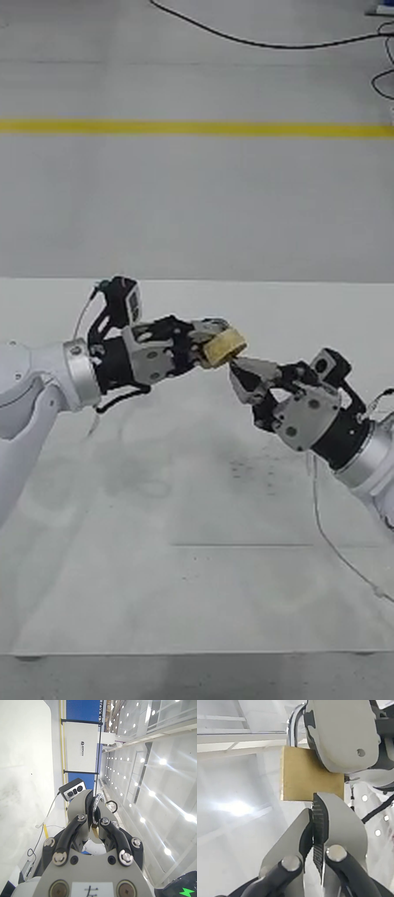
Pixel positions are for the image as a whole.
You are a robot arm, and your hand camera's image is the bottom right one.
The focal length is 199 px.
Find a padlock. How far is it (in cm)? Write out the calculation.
Pixel: (301, 776)
Edge pixels: (280, 773), (343, 774)
Span in the image = sqrt((343 - 280)^2 + (774 - 773)^2) = 63 px
Physical span: about 4.0 cm
Distance from the camera = focal length * physical span / span in the image = 199 * 4.0 / 63 = 12.6 cm
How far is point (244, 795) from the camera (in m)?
3.48
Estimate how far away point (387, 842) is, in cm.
597.6
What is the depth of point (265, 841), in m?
3.54
